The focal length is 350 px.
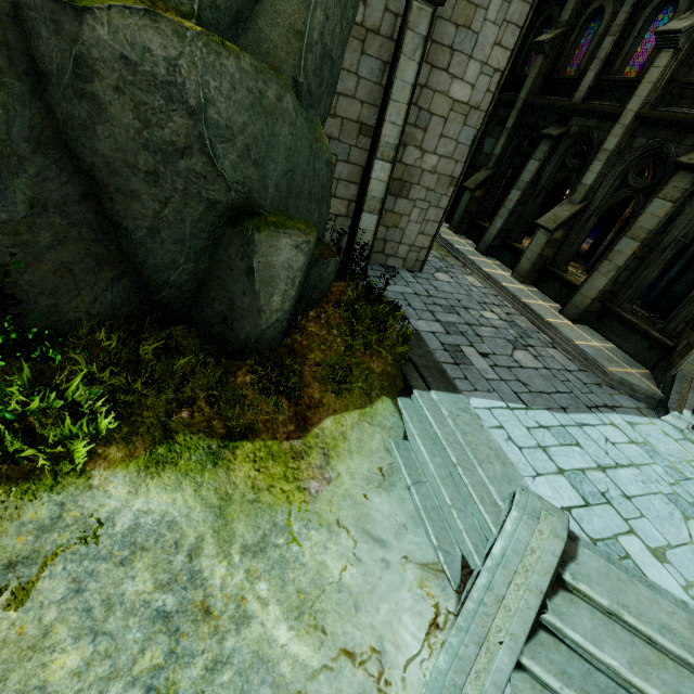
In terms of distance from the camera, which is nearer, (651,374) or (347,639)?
(347,639)

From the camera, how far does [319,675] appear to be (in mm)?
3428

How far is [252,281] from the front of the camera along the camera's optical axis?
5.07m

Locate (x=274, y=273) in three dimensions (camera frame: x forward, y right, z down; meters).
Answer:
(5.10, -1.06, -1.08)

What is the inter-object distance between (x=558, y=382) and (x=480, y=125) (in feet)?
22.6

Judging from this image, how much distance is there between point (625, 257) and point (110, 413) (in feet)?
40.4

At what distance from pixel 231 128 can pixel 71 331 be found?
333 centimetres

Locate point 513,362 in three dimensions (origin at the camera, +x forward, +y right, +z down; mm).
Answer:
(8109, 3890, 367)

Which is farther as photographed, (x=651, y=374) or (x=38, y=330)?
(x=651, y=374)

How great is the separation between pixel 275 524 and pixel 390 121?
324 inches

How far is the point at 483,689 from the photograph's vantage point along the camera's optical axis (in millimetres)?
3416

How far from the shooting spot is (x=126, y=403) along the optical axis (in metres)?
4.37

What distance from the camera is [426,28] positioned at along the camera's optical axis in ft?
23.3

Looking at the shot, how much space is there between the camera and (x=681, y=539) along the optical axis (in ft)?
16.7

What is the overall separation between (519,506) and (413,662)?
209 centimetres

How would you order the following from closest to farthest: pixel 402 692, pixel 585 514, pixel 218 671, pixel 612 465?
pixel 218 671 < pixel 402 692 < pixel 585 514 < pixel 612 465

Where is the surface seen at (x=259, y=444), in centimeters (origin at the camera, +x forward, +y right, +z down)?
(493, -124, 138)

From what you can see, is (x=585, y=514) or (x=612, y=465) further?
(x=612, y=465)

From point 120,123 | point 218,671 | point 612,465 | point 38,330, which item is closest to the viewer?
point 218,671

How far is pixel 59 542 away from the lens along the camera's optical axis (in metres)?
3.24

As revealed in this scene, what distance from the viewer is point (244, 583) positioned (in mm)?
3730

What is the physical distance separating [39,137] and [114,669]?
17.7 ft

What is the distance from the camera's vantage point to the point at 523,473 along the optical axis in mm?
5273
